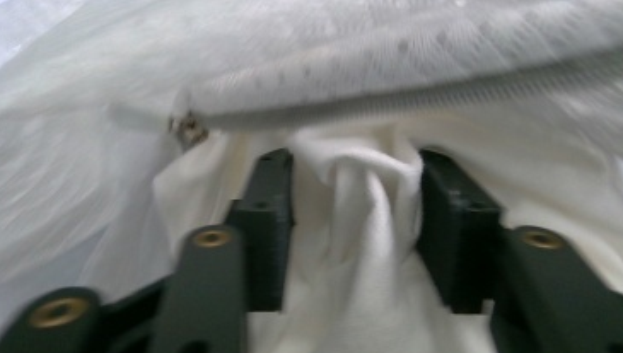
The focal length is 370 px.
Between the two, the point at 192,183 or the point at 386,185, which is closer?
the point at 386,185

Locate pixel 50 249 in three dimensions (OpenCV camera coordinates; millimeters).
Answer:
(-109, 31, 154)

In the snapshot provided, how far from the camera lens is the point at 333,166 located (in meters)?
0.10

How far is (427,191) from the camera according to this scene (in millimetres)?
92

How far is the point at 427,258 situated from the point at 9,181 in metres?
0.18

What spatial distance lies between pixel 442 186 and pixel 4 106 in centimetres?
19.9

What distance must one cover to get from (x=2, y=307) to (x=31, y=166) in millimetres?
73

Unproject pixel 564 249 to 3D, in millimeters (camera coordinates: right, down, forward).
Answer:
(47, 14, 68)

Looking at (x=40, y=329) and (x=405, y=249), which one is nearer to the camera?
(x=40, y=329)

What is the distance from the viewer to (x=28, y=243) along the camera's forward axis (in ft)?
0.51

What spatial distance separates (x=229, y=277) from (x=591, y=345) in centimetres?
5.4

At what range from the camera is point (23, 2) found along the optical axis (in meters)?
0.20

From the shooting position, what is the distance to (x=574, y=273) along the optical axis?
0.06 m

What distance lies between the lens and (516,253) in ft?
0.22

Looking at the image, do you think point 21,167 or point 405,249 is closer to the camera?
point 405,249

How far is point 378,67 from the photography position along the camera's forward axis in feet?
0.28

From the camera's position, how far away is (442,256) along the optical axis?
8.4 cm
